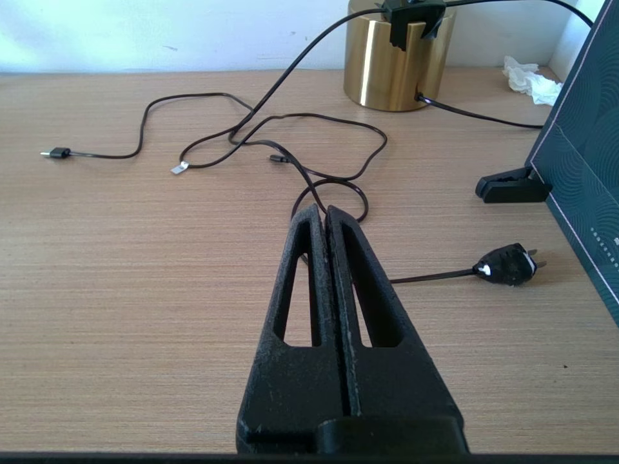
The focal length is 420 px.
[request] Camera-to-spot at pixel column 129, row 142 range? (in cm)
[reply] 46.2 centimetres
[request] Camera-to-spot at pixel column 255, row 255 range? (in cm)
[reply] 35.5 centimetres
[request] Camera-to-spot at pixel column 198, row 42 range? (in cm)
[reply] 54.8 centimetres
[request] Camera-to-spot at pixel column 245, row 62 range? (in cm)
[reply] 57.1 centimetres
